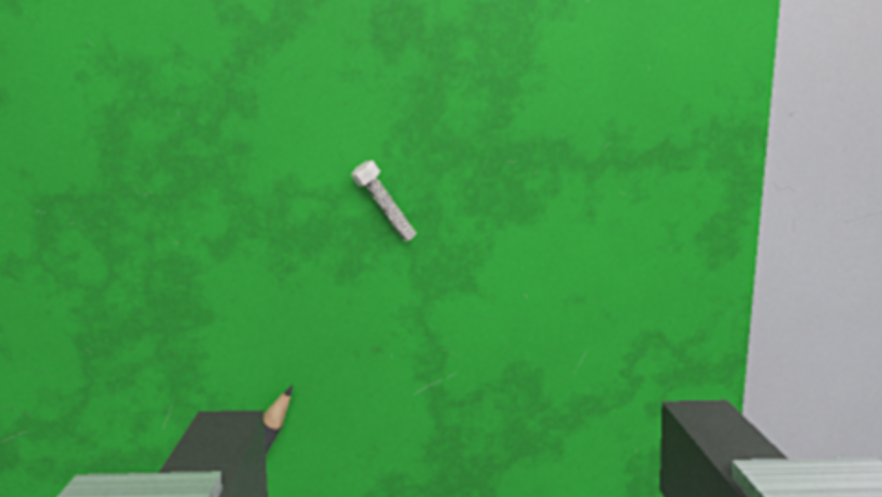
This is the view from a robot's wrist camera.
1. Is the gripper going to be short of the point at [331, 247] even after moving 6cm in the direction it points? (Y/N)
Y
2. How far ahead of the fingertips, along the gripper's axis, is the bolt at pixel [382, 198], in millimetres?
104mm
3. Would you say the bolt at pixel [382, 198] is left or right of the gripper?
left
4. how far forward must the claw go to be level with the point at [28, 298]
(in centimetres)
10.1cm
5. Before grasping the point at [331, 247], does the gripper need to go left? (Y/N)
Y
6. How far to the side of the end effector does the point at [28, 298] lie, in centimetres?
left by 14.7cm
